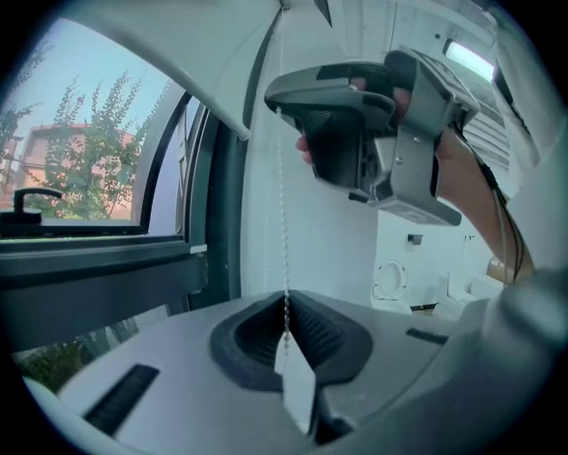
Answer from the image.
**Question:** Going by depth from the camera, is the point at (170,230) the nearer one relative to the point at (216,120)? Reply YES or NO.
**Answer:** NO

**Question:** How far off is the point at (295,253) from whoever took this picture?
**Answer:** I'd estimate 216 mm.

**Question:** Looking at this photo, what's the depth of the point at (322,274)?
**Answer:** It's roughly 204 mm from the lens.

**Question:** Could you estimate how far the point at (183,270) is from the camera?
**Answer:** Roughly 178 mm.

